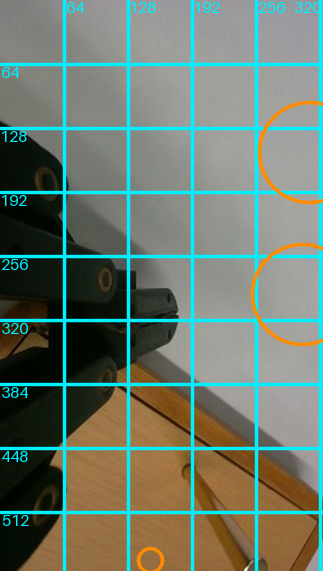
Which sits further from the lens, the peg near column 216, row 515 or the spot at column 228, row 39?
the spot at column 228, row 39
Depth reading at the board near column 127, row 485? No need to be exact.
0.12 m
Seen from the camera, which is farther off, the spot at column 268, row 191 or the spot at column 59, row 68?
the spot at column 268, row 191
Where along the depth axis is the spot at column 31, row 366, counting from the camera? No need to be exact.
0.07 m
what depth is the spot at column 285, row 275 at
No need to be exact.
0.15 m
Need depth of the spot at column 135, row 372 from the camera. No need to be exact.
0.10 m
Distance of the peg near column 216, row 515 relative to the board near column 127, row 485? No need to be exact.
0.04 m
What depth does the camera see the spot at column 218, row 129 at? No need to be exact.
0.13 m
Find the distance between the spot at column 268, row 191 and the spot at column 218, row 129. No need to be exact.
0.04 m
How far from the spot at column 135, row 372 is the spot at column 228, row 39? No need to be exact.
0.15 m
